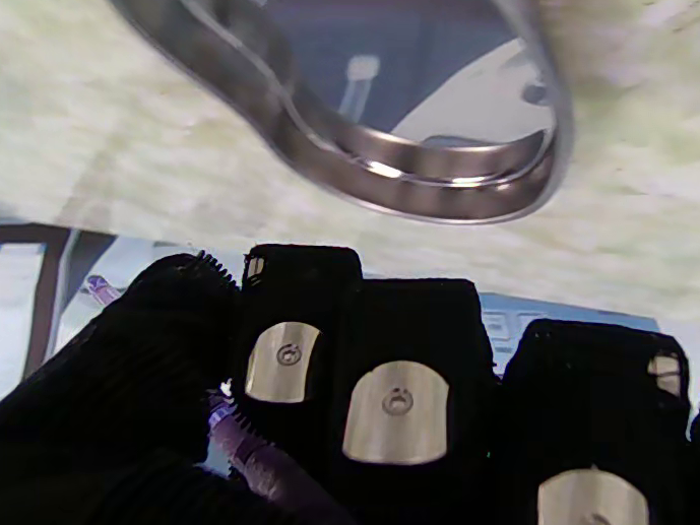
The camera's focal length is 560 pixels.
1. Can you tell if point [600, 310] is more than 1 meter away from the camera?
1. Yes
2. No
2.
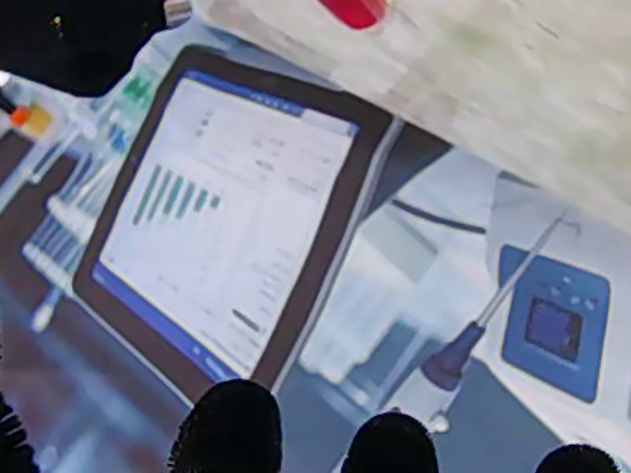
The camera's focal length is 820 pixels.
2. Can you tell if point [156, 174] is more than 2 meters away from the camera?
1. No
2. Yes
1.
